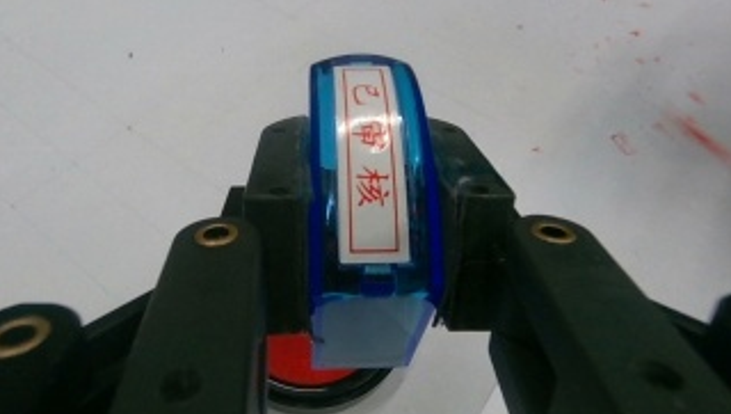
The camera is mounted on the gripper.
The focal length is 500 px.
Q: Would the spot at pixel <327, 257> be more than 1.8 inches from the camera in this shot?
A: yes
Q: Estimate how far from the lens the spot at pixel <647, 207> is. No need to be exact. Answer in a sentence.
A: Looking through the camera, the spot at pixel <647, 207> is about 9 inches away.
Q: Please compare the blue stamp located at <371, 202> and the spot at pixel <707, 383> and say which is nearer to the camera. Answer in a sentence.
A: In the comparison between the blue stamp located at <371, 202> and the spot at pixel <707, 383>, the closer to the camera is the spot at pixel <707, 383>.
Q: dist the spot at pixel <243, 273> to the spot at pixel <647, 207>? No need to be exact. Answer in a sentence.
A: Measured in 3D, the distance from the spot at pixel <243, 273> to the spot at pixel <647, 207> is 9 inches.
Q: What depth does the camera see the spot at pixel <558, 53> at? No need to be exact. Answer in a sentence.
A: The camera sees the spot at pixel <558, 53> at a depth of 12 inches.
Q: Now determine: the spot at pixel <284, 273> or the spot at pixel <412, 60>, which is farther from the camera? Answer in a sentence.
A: Of the spot at pixel <284, 273> and the spot at pixel <412, 60>, the more distant from the viewpoint is the spot at pixel <412, 60>.
